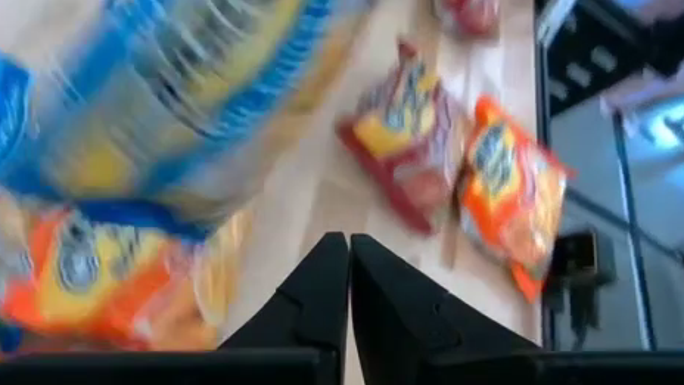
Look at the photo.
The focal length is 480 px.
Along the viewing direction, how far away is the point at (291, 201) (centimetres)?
34.1 cm.
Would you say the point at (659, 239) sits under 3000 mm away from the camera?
Yes.
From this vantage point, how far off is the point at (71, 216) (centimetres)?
21.8 cm.
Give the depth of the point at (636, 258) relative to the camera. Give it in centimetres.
220.0 cm.
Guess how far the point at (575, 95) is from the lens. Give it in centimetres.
82.1 cm.
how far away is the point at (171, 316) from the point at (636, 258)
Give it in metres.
2.407 m.
